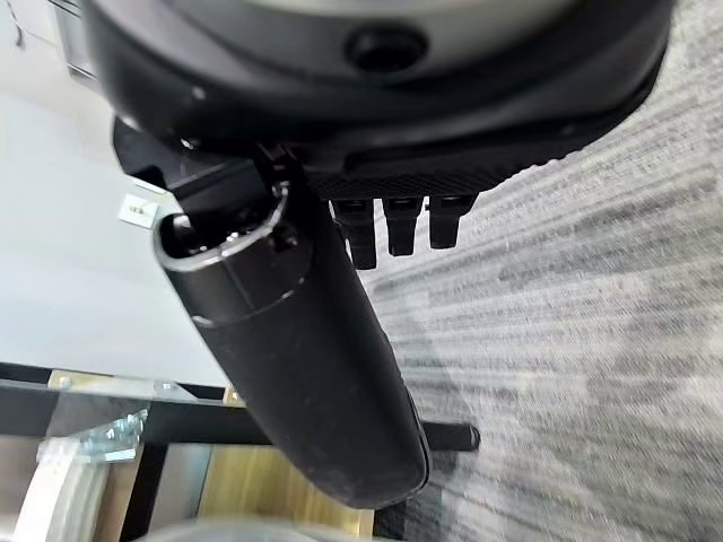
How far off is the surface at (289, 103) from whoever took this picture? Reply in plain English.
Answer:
Looking through the camera, the surface at (289, 103) is about 45 mm away.
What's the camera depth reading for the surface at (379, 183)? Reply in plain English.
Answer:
Looking through the camera, the surface at (379, 183) is about 67 mm away.
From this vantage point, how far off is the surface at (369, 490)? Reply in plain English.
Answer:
The range from the camera to the surface at (369, 490) is 83 mm.
